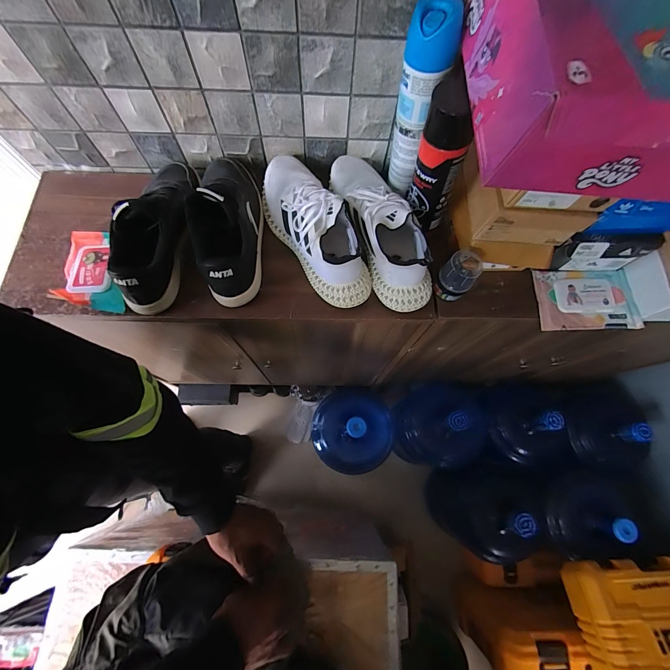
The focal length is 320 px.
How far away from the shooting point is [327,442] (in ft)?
3.321

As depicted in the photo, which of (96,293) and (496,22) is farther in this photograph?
(96,293)

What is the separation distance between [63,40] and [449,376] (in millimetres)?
1077

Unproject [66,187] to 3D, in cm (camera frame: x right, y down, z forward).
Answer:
(-51.1, -28.1, 61.5)

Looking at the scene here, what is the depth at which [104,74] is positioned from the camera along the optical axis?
1.570ft

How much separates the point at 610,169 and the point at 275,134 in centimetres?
48.6

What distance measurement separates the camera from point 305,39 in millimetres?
431

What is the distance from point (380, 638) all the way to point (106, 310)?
0.806m

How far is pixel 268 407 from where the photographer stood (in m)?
1.311

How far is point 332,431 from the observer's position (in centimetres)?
101.4

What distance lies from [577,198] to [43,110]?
2.678ft

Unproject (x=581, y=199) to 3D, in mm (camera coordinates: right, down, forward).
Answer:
(317, -174, 415)

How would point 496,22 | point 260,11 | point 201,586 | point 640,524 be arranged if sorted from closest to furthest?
point 496,22
point 260,11
point 201,586
point 640,524

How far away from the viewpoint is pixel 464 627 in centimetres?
99.6

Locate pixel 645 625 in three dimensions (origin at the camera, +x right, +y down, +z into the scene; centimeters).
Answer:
(70.0, 65.3, 72.7)

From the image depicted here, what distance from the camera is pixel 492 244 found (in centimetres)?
49.8

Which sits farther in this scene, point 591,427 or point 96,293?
point 591,427

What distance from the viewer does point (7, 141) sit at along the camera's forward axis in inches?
22.90

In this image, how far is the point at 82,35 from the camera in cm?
43.6

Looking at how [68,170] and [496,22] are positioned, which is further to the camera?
[68,170]

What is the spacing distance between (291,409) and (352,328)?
832 mm

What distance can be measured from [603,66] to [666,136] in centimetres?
7.9

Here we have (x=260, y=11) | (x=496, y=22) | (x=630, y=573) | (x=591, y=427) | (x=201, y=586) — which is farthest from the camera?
(x=591, y=427)
